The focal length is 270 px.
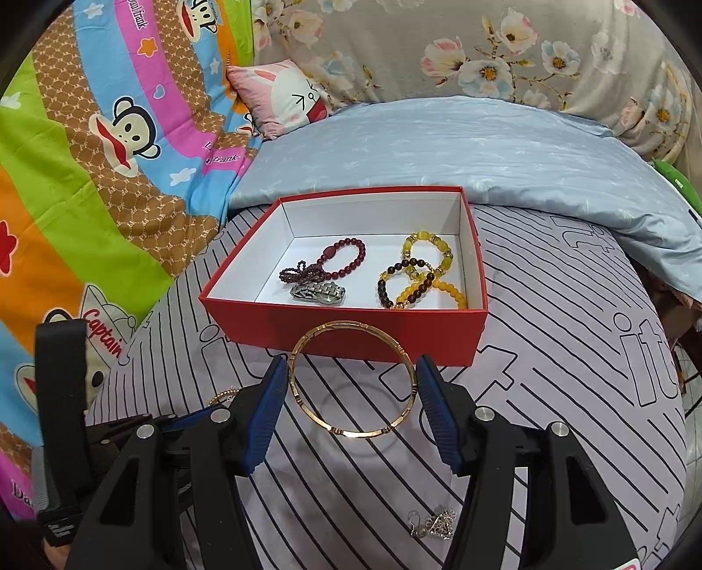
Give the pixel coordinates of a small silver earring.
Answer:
(432, 524)

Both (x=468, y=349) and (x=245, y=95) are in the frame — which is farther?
(x=245, y=95)

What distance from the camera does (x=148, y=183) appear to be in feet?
1.286

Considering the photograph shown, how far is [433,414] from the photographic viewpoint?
0.093 meters

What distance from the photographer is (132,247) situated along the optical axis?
342mm

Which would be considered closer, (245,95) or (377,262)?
(377,262)

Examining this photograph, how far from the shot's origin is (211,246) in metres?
0.411

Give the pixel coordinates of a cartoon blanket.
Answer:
(88, 145)

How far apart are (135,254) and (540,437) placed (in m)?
0.516

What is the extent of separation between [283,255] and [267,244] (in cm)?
3.8

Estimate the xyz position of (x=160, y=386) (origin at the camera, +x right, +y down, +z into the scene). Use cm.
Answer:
(-20.6, 9.8, 22.7)

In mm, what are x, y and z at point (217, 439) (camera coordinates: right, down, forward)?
(-39, 41, 63)

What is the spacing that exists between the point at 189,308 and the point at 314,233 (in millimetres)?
194

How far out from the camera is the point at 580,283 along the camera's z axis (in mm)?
215

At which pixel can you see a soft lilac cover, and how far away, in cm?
[549,351], 17.9 cm

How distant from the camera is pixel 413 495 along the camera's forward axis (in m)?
0.136

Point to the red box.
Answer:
(347,329)

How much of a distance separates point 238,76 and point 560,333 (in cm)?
108.2

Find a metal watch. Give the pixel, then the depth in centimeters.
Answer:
(318, 294), 26.2 centimeters

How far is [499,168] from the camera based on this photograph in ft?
1.173

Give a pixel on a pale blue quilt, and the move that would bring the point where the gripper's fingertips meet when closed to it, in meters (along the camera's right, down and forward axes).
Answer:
(483, 149), offset (0.254, -0.320, 0.303)

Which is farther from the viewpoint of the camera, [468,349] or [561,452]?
[468,349]

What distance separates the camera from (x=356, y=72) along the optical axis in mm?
816
